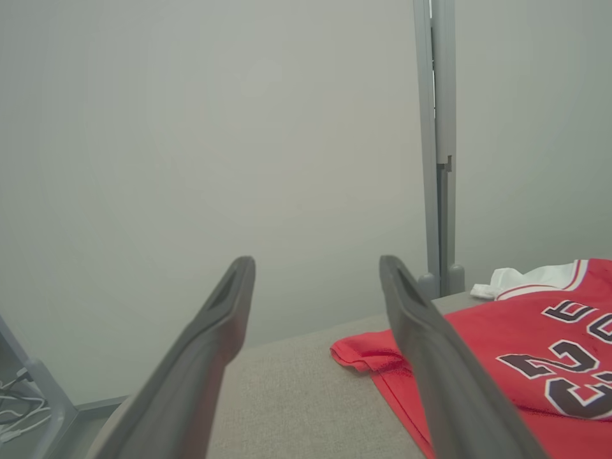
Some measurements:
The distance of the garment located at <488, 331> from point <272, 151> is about 0.465 m.
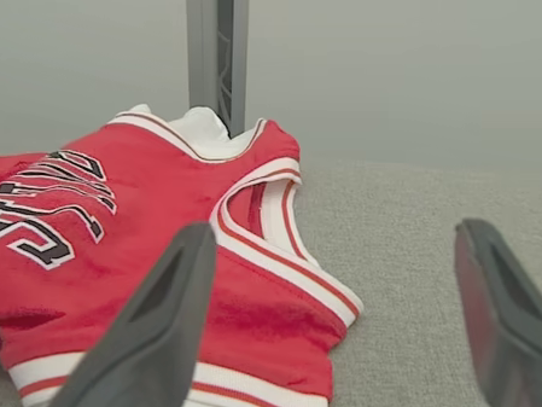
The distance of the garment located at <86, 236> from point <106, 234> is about 0.021 m.
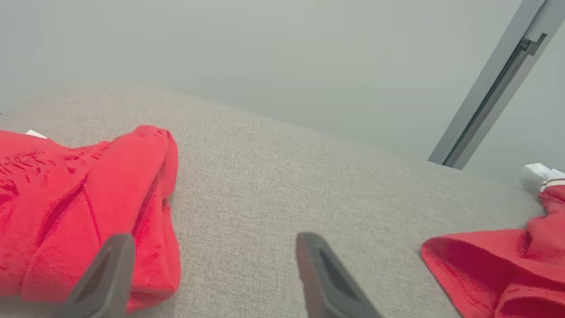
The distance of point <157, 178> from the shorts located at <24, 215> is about 0.084 m.
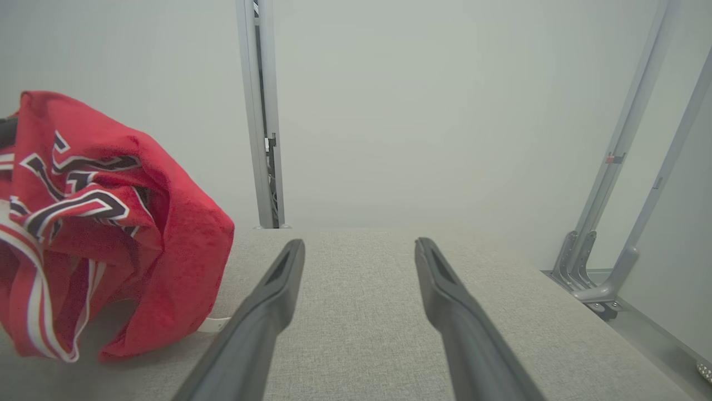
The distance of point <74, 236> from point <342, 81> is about 0.645 m.
